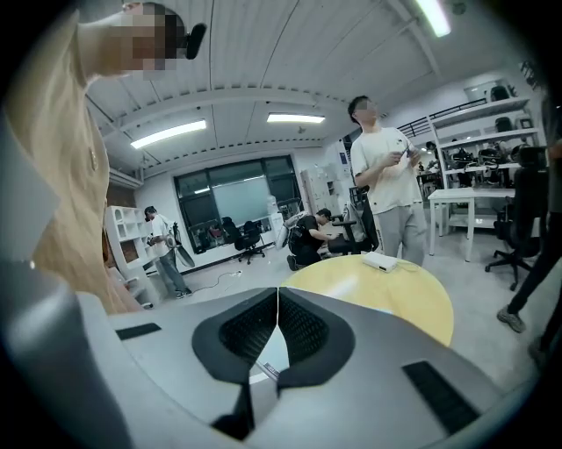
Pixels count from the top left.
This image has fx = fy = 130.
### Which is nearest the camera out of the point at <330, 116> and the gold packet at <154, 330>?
can't see any gold packet

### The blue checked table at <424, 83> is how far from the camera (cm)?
not found

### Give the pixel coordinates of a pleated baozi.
not visible

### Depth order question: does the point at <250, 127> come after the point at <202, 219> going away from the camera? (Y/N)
N

